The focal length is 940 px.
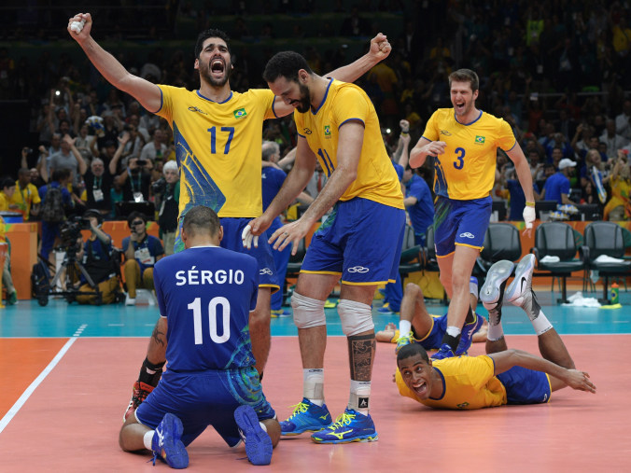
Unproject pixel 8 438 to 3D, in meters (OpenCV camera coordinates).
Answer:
(-1.87, 1.23, 5.70)

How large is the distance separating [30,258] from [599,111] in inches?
534

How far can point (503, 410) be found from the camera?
661 cm

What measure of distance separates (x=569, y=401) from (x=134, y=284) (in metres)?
8.77

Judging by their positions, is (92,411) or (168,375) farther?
(92,411)

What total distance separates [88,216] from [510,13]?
1410 centimetres

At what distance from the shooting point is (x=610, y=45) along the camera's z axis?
23.3m

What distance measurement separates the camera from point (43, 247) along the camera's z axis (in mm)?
15921

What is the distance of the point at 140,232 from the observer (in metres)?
14.4

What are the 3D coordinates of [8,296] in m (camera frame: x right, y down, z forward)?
(-4.77, 0.93, 14.56)

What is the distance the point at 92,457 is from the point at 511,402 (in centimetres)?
307

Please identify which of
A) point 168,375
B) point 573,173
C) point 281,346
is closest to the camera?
point 168,375

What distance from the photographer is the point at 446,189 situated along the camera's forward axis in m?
8.66

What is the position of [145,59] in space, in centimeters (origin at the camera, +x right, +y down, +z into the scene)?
(-429, -446, 2358)

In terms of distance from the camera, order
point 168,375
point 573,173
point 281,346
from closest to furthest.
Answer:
point 168,375, point 281,346, point 573,173

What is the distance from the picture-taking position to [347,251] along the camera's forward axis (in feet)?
19.2

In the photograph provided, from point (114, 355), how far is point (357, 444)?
425cm

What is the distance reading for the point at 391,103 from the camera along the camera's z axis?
2254cm

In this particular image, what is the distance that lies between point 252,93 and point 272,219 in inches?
42.0

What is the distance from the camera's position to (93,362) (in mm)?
8753

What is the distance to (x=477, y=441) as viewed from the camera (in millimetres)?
5572

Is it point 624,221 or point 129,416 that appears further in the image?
point 624,221

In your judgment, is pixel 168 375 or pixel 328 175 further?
pixel 328 175
